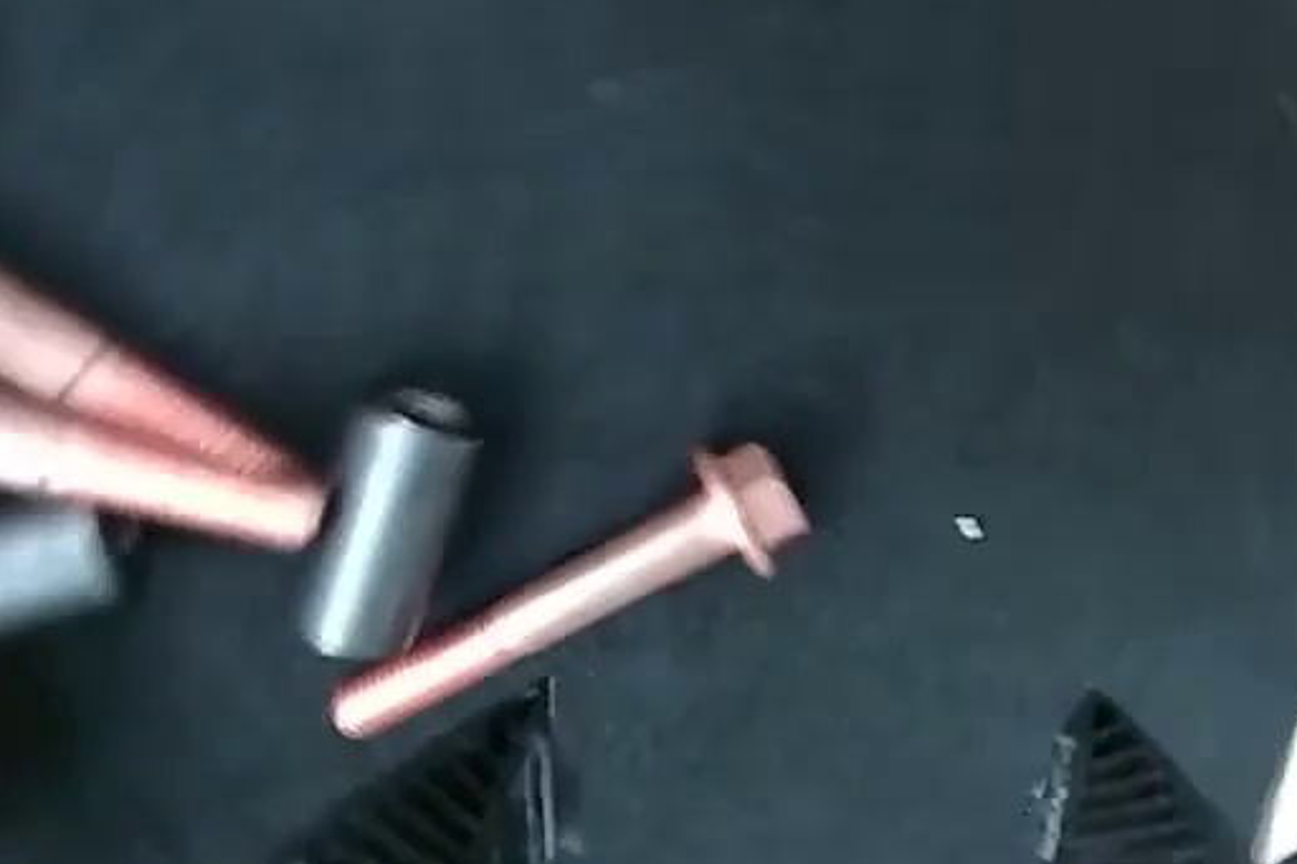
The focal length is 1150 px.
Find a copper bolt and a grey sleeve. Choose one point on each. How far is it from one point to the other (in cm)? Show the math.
Copper bolt: pixel (573, 591), depth: about 17.7 cm
Grey sleeve: pixel (383, 523), depth: about 16.1 cm
Difference in the image plane: about 2.8 cm
Depth difference = 17.7 - 16.1 = 1.6 cm
Distance = sqrt(difference in the image plane^2 + depth difference^2) = sqrt(2.8^2 + 1.6^2) = 3.2 cm
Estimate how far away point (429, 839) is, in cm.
9.9
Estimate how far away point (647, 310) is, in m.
0.157
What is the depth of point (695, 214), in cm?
15.1
